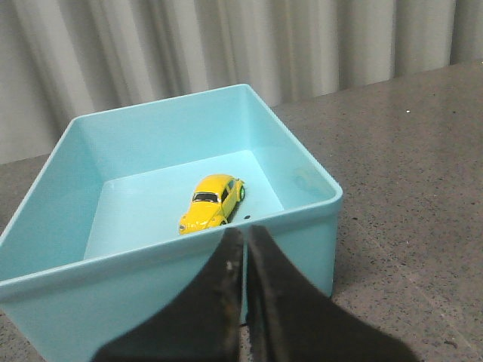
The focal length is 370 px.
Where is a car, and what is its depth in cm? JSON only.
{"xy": [219, 192], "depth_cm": 39.1}
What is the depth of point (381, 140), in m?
0.54
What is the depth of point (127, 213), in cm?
44.7
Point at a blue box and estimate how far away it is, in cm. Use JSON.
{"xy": [133, 182], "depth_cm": 51.2}
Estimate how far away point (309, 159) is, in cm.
30.0
